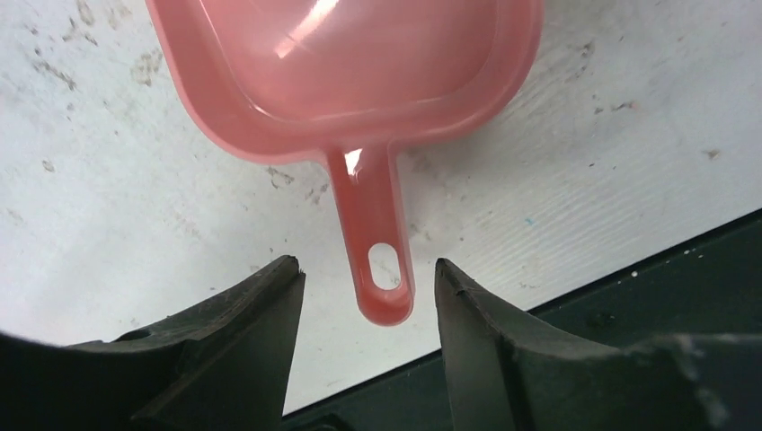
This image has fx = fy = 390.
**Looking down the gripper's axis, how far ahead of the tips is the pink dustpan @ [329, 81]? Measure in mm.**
74 mm

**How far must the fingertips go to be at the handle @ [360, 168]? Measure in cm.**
4.5 cm

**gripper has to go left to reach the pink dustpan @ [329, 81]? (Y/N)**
Y

